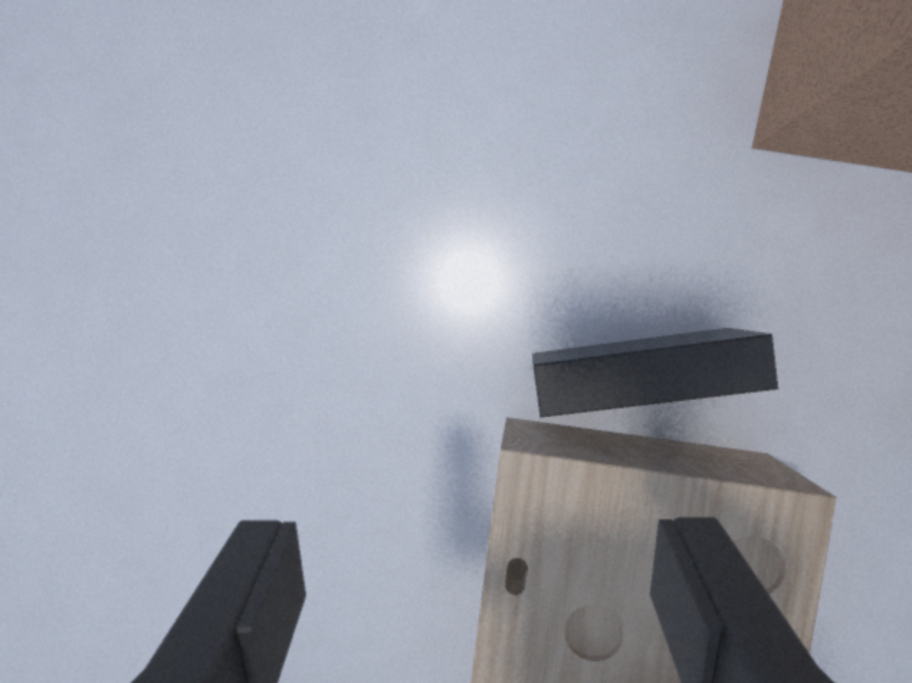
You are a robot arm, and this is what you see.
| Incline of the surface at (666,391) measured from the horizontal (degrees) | 0 deg |
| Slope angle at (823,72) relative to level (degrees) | 90 deg |
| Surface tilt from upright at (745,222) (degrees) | 90 deg |
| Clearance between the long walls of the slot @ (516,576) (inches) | 0.3 inches |
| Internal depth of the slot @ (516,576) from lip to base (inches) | 0.5 inches |
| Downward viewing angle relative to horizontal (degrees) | 83 deg |
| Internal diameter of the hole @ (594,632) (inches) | 0.8 inches |
